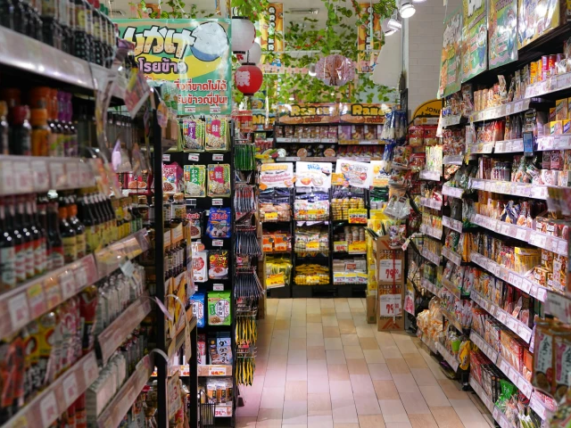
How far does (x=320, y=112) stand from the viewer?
42.3ft

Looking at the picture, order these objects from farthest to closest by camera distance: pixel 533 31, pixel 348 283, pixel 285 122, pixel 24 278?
pixel 285 122, pixel 348 283, pixel 533 31, pixel 24 278

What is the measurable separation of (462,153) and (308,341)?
2.93 metres

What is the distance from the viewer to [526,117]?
14.0ft

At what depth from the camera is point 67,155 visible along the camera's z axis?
1954 mm

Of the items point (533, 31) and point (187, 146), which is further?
point (187, 146)

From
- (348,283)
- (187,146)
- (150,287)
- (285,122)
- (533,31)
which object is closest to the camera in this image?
(150,287)

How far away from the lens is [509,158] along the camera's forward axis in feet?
16.9

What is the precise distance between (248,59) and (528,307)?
479cm

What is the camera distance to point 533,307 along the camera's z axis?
418 cm

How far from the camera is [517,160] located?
179 inches

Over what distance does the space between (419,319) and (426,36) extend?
3409mm

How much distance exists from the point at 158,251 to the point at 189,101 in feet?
8.21

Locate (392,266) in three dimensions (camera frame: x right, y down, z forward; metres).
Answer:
(1.25, 0.61, 7.76)

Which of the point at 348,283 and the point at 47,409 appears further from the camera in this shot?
the point at 348,283

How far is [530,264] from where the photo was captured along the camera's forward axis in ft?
13.4

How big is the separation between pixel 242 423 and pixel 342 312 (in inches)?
158

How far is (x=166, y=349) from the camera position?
2964 mm

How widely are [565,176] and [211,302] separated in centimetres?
280

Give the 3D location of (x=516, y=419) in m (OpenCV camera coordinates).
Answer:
(1.51, 1.34, 4.28)

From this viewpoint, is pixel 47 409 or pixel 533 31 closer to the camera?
pixel 47 409

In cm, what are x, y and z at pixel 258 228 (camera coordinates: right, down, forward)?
(-32, 18, 797)

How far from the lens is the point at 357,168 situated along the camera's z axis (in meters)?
10.0
